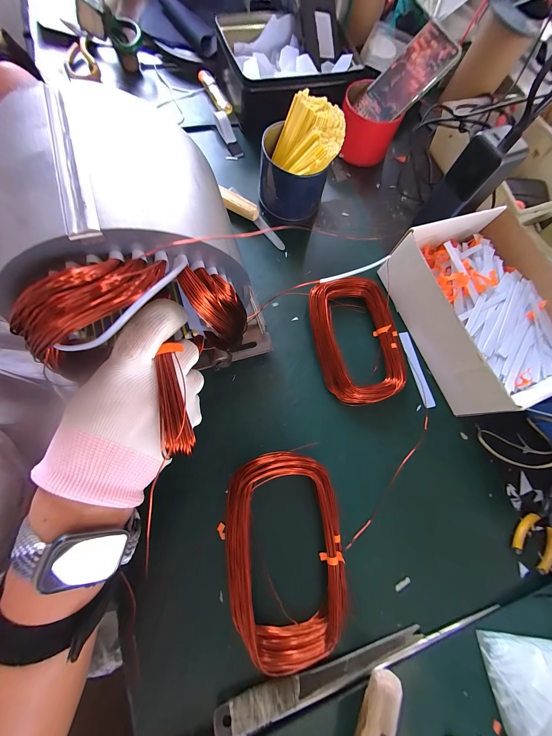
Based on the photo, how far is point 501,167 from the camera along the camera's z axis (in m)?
0.292

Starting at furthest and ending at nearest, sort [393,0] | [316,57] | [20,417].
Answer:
[393,0], [316,57], [20,417]

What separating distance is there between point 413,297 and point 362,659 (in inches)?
16.19

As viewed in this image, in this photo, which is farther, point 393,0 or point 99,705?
point 99,705

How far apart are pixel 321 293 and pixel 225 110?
1.223ft

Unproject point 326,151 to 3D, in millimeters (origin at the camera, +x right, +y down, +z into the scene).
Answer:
(62, -267, 295)

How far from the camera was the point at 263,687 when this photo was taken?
22.6cm

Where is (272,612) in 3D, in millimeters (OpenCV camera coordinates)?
(-4, 250, 244)

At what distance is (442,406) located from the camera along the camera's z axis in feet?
1.069

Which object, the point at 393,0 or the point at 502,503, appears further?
the point at 393,0

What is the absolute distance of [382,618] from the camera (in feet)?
0.837

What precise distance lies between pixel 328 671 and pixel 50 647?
0.799ft

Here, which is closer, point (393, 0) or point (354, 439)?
point (354, 439)

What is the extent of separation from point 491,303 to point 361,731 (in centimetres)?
47.2

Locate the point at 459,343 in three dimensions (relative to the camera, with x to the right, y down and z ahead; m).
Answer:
(0.218, -0.030, 0.285)

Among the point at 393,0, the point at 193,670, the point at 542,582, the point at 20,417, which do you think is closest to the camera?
the point at 20,417

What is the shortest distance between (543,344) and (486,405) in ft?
0.457

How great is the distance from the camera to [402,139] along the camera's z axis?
0.464 meters

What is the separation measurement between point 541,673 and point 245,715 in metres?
0.285

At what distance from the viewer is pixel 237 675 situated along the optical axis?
0.780 feet

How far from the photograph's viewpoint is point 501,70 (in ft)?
1.435

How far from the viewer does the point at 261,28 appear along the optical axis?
0.404m

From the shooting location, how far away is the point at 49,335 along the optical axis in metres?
0.125
